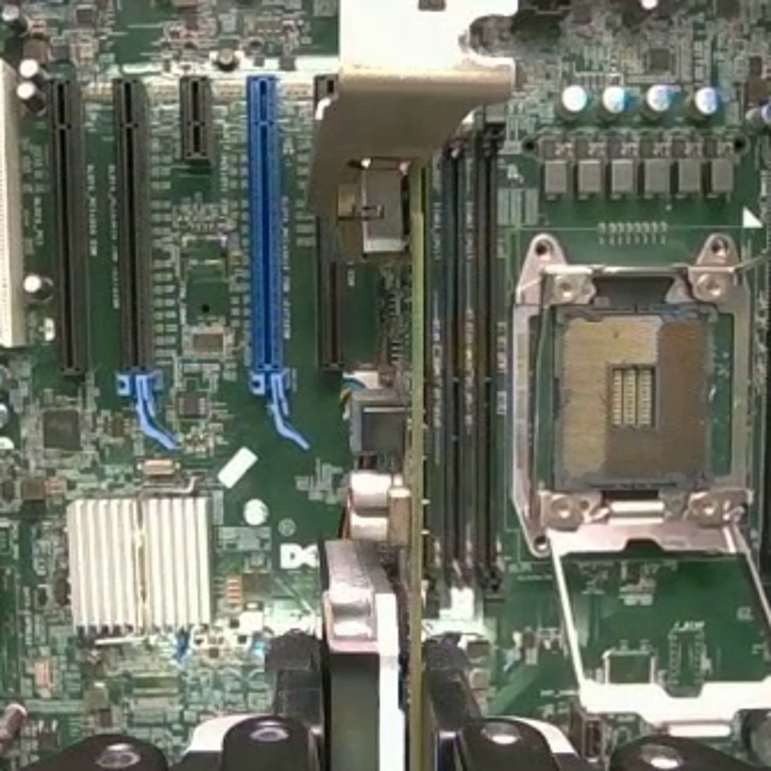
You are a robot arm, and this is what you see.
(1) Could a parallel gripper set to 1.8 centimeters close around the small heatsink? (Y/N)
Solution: N.
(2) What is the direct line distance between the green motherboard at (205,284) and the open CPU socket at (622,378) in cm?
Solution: 13.5 centimeters.
